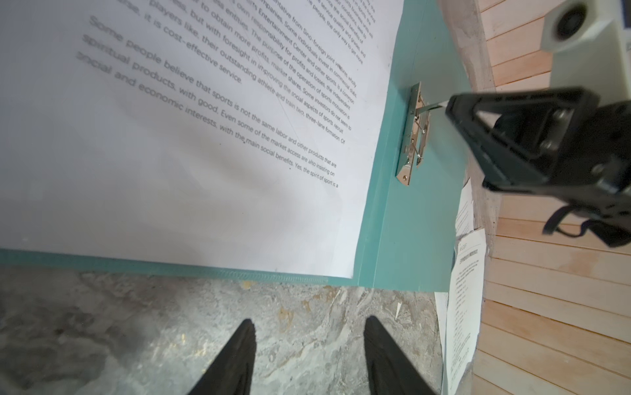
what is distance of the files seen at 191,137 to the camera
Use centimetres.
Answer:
10.1 cm
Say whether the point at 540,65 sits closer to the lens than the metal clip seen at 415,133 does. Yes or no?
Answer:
no
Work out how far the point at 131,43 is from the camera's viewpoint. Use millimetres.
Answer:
85 mm
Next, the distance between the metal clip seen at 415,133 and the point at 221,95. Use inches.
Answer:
7.8 in
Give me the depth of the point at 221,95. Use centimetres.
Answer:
10.8 cm
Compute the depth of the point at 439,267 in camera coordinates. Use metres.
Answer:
0.333 m
